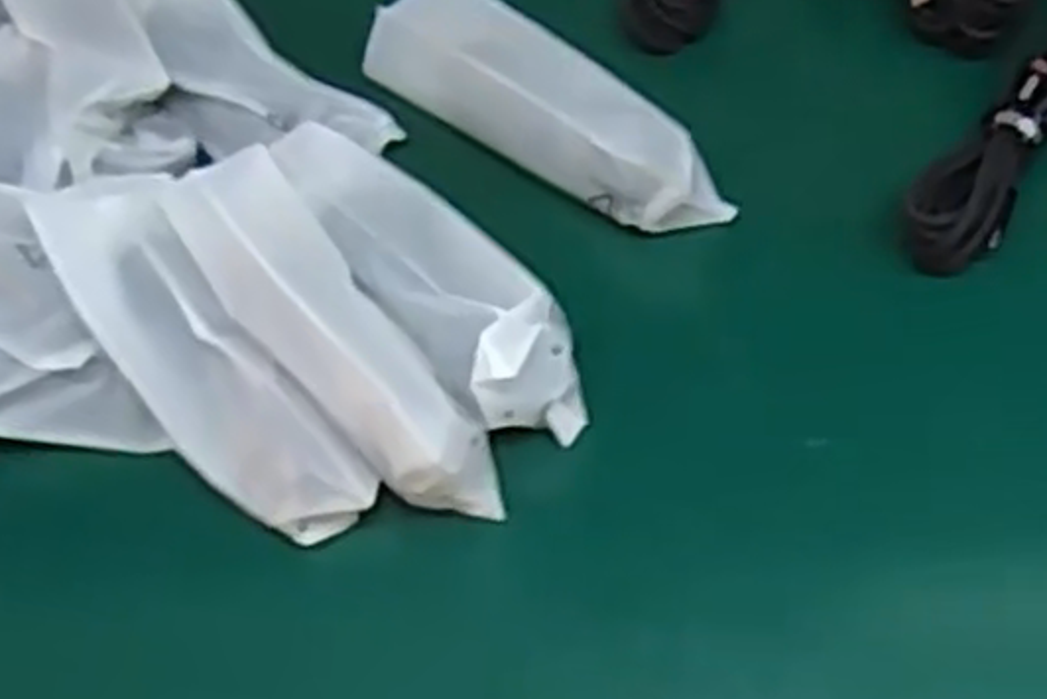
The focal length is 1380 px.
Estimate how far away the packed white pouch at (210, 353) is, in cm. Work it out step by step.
Edges: (85, 186), (325, 539)
Actual size: about 13.6 cm
Apparent size = sqrt((325 - 85)^2 + (539 - 186)^2) = 427 px
Depth = focal length * actual size / apparent size = 1380 * 13.6 / 427 = 44.0 cm
